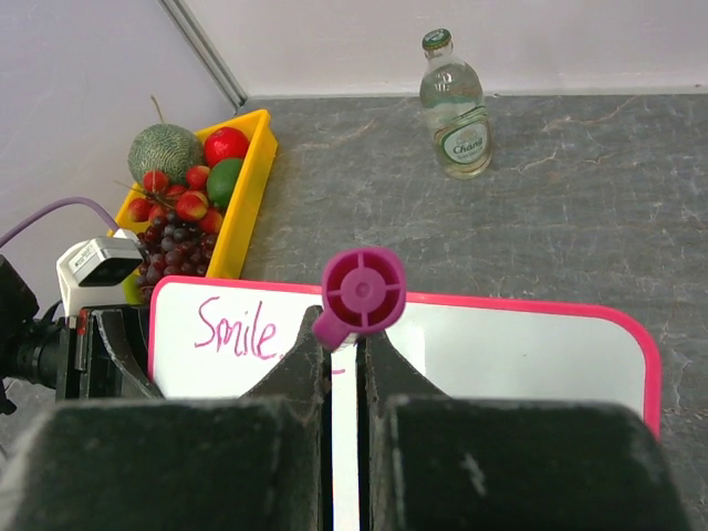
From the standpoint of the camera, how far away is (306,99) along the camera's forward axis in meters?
0.79

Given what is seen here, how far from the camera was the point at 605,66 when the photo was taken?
0.52m

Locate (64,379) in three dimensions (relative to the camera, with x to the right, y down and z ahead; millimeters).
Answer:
(-227, 90, 338)

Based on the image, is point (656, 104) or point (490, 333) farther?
point (656, 104)

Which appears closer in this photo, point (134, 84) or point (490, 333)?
point (490, 333)

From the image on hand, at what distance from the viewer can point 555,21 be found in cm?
50.7

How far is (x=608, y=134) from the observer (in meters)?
0.48

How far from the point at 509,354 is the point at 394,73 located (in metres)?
0.59

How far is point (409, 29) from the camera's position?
1.999ft

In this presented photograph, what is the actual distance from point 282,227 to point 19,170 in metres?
0.43

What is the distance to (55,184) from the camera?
0.70 metres

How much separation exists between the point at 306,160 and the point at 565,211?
0.38 m

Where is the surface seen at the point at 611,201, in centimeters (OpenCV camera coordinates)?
(25.9, -6.4, 42.9)

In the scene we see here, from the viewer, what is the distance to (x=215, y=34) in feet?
2.68

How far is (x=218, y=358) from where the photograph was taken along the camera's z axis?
32.1 cm

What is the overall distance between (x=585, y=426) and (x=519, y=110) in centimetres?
59.7

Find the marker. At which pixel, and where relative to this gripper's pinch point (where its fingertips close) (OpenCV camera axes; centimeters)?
[361,293], offset (0.4, -1.3, -6.4)

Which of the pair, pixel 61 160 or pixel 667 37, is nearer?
pixel 667 37
